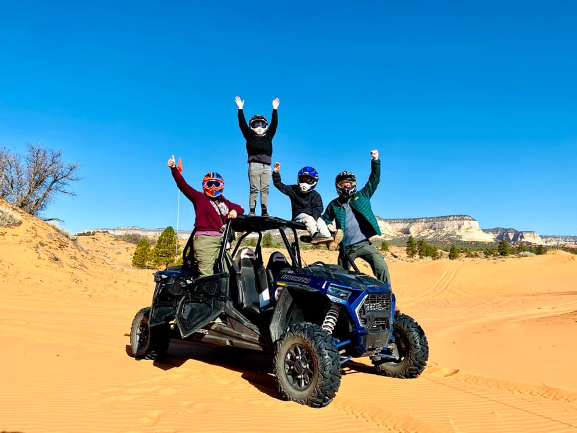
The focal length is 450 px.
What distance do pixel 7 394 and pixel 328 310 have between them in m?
3.83

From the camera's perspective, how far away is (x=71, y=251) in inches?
895

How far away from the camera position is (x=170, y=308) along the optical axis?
7004 millimetres

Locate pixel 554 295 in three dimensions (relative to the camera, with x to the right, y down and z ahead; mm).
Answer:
(14125, 4187, 24047)

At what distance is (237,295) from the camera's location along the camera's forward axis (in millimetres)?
6352

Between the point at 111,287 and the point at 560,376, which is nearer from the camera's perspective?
the point at 560,376

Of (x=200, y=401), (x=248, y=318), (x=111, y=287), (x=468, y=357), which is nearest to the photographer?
(x=200, y=401)

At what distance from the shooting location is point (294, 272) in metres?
5.80

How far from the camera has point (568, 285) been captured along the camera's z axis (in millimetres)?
28484

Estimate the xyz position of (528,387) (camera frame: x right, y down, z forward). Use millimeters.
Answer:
(3190, 2269, 6012)

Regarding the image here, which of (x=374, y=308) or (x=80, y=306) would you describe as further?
(x=80, y=306)

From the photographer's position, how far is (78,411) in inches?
183

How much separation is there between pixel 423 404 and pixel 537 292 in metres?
24.6

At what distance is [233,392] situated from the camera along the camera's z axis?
5.52 metres

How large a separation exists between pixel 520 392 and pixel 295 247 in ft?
11.6

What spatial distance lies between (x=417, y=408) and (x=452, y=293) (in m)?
23.1

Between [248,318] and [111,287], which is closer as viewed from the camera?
[248,318]

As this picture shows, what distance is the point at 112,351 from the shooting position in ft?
26.7

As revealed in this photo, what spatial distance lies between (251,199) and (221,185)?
2042mm

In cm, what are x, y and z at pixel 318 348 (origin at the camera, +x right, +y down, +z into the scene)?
(33, 143, 489)

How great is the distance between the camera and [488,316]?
652 inches

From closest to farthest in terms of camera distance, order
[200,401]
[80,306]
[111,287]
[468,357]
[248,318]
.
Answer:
[200,401] → [248,318] → [468,357] → [80,306] → [111,287]

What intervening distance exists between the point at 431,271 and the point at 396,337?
30.1m
